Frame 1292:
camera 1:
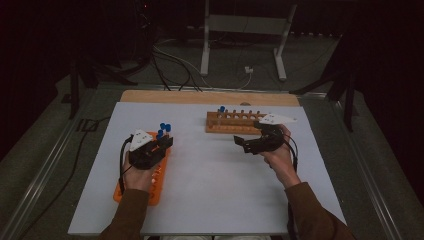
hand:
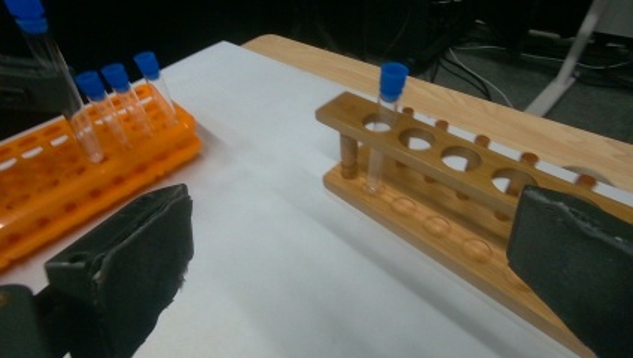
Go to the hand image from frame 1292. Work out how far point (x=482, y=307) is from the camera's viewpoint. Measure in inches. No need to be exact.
8

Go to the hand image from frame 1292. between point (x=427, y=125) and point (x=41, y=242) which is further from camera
point (x=41, y=242)

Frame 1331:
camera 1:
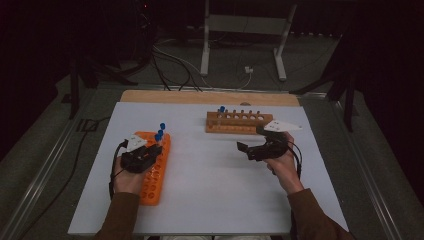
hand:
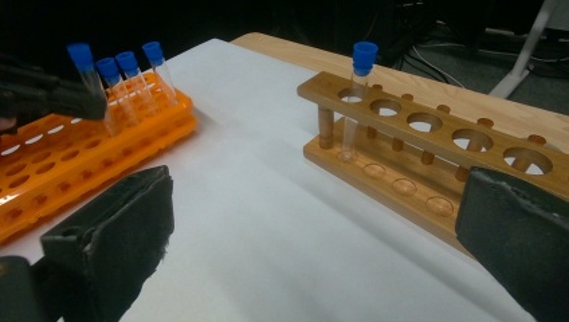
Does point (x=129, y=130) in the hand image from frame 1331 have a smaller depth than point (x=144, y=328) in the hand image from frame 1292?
No

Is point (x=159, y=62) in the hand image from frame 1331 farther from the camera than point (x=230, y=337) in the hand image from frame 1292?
Yes

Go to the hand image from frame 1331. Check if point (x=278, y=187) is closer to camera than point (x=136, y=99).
Yes

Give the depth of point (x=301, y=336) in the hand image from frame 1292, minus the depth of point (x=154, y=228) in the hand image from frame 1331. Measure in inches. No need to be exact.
5

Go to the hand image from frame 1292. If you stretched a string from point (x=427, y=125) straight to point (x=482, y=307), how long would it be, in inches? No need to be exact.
5

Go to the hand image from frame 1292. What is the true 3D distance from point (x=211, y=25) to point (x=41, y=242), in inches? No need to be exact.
44

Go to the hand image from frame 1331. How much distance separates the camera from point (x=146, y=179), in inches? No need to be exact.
3

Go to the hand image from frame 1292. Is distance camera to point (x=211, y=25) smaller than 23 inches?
No

